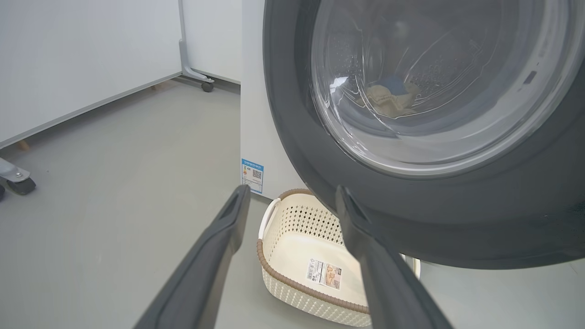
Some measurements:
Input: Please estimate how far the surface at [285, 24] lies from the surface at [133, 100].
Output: 1002 millimeters
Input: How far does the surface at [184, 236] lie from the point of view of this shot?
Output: 539 millimeters
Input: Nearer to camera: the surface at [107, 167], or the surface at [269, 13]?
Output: the surface at [269, 13]
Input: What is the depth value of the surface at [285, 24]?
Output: 347 millimeters
